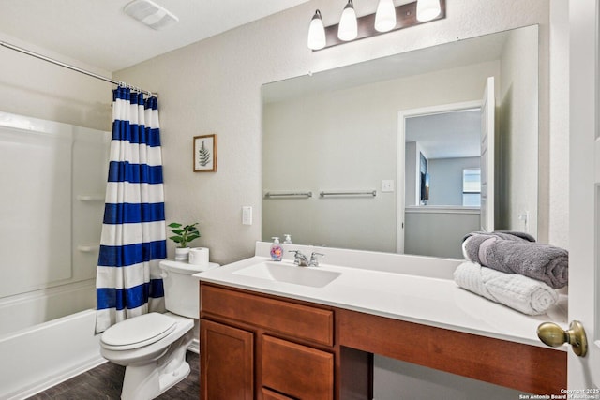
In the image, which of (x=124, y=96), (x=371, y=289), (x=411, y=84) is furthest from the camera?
(x=124, y=96)

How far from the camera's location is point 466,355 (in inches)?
34.1

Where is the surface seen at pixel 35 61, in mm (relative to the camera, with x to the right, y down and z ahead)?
(-2108, -1104, 2271)

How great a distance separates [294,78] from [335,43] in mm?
305

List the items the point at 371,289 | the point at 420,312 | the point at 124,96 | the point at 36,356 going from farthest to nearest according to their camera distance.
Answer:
the point at 124,96, the point at 36,356, the point at 371,289, the point at 420,312

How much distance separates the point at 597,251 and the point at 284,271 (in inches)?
51.0

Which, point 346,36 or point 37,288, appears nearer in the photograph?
point 346,36

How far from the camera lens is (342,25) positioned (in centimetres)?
151

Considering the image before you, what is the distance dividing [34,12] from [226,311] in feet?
7.45

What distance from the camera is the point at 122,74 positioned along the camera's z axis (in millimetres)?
2639

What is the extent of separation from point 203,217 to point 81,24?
156 centimetres

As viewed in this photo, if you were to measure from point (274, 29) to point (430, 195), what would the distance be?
141 centimetres

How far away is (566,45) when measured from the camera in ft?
3.35

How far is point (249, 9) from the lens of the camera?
1785 millimetres

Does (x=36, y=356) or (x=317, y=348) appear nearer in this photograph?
(x=317, y=348)

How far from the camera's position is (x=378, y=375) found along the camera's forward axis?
1516mm

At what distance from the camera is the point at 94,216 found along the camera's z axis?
8.24 ft

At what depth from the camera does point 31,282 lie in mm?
2158

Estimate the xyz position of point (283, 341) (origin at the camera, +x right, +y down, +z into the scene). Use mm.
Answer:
(-67, 579, 1167)

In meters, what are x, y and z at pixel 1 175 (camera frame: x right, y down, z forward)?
(-2.11, -0.17, 2.02)

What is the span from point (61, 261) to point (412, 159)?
9.03 feet

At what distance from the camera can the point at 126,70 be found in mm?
2607

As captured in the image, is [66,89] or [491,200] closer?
[491,200]
